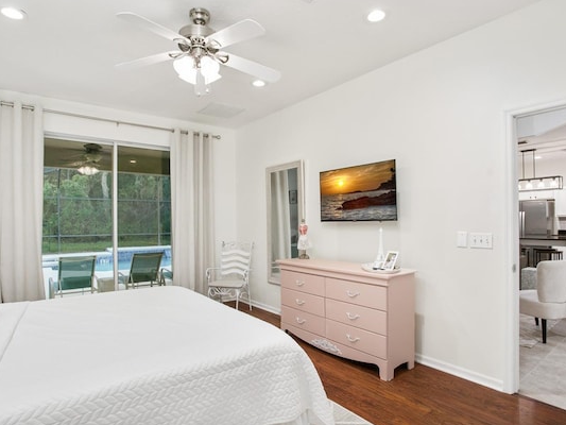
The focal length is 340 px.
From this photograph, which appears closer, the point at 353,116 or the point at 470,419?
the point at 470,419

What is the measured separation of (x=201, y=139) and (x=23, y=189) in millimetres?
2248

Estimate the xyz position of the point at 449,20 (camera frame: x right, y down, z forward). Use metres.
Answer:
(1.24, -1.43, 2.56)

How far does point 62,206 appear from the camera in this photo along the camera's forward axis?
165 inches

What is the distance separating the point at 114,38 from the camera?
2.76m

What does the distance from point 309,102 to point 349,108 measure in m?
0.67

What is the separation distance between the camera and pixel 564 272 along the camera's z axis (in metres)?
3.27

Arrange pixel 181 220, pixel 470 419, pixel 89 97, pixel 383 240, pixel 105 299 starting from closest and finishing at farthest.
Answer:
pixel 470 419
pixel 105 299
pixel 383 240
pixel 89 97
pixel 181 220

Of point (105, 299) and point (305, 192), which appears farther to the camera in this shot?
point (305, 192)

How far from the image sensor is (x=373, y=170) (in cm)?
327

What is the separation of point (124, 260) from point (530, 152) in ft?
25.8

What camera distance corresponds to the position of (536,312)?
3.42 metres

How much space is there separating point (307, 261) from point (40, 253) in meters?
3.02

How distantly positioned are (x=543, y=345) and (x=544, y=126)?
213 centimetres

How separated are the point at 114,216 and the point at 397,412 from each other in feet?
13.0

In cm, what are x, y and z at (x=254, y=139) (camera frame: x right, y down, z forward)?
(-43, -109, 514)

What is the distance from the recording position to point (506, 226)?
248 centimetres

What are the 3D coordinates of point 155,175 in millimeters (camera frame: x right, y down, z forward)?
(-1832, -526, 4918)

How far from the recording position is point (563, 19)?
7.37 feet

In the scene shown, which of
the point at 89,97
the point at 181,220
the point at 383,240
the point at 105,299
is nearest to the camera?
the point at 105,299

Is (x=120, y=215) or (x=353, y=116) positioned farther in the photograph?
(x=120, y=215)

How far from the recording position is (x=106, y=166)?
4.55 metres

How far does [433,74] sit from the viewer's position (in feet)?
9.62
